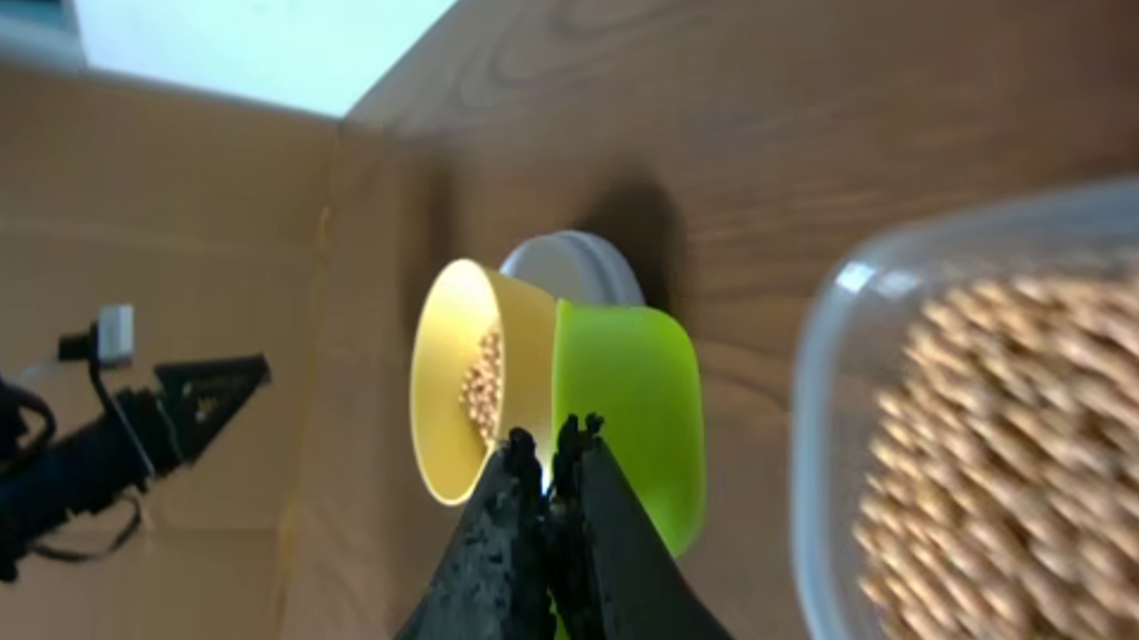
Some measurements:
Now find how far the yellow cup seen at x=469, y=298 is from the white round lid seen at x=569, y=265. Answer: About 0.065 meters.
